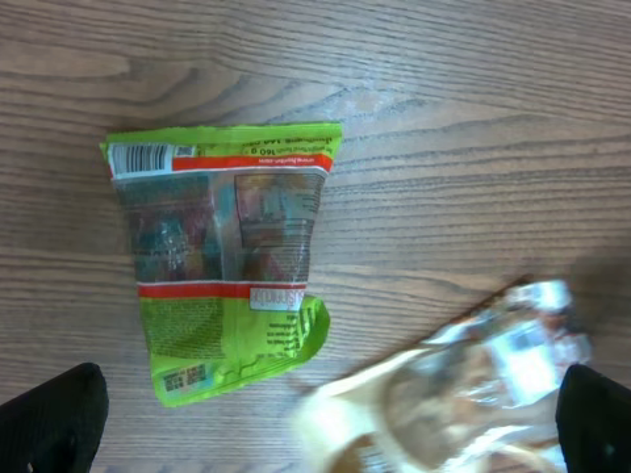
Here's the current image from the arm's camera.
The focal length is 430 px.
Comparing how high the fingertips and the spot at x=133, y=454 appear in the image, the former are higher.
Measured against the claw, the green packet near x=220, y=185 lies left.
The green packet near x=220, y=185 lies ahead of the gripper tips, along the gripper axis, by 6.4 in.
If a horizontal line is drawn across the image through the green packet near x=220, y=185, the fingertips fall below it.
